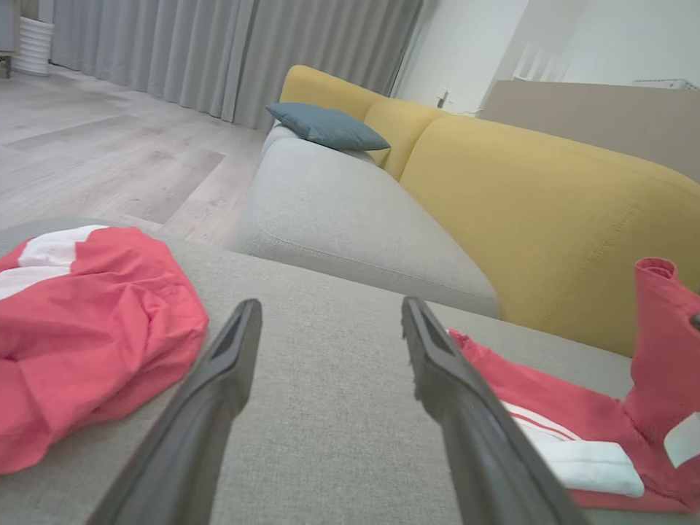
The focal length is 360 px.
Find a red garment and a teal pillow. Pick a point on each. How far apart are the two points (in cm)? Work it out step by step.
Red garment: at (35, 354), depth: about 18.2 cm
Teal pillow: at (330, 128), depth: about 162.4 cm
Difference in the image plane: about 74.3 cm
Depth difference = 162.4 - 18.2 = 144.2 cm
Distance = sqrt(difference in the image plane^2 + depth difference^2) = sqrt(74.3^2 + 144.2^2) = 162.2 cm
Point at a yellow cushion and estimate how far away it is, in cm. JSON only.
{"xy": [557, 208], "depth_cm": 72.6}
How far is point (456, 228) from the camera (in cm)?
107.2
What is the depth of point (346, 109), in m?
2.69
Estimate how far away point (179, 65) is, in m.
3.17
